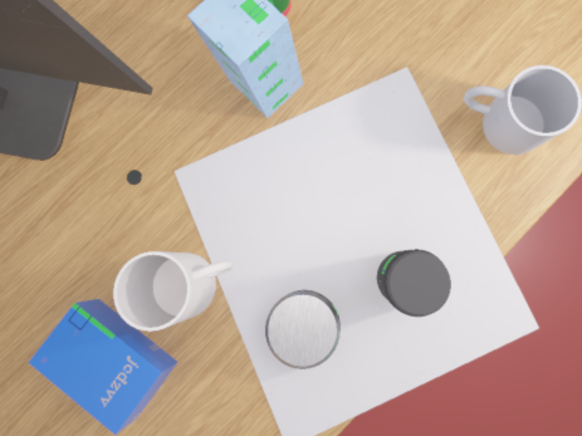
<question>In this picture, how far from the camera is the can @ 303,329? (Unit: centimeters)</question>
<answer>63.6 cm</answer>
<question>In this picture, how far from the camera is the jar @ 414,282? (Unit: centimeters)</question>
<answer>51.5 cm</answer>
<question>In this picture, how far from the camera is the point at 138,305? (Unit: centimeters)</question>
<answer>63.1 cm</answer>
<question>In this picture, how far from the camera is the mug @ 165,288? (Unit: centimeters)</question>
<answer>68.9 cm</answer>
